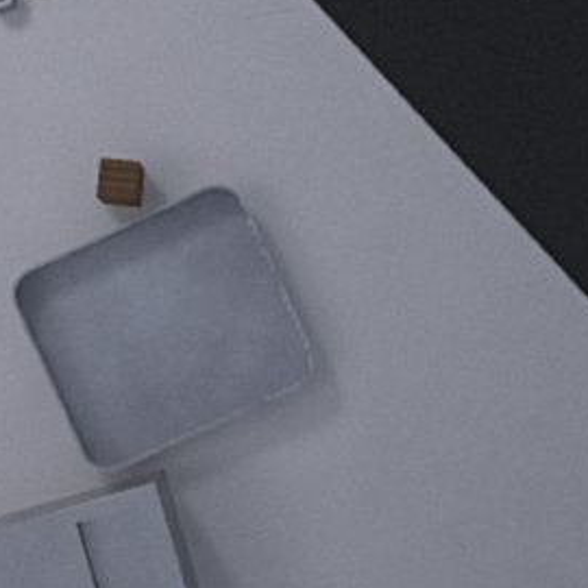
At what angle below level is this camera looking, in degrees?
85 deg
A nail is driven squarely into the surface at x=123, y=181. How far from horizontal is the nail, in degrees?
90 deg
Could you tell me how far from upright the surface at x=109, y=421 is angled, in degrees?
90 deg
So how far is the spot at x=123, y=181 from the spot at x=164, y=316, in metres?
0.08 meters
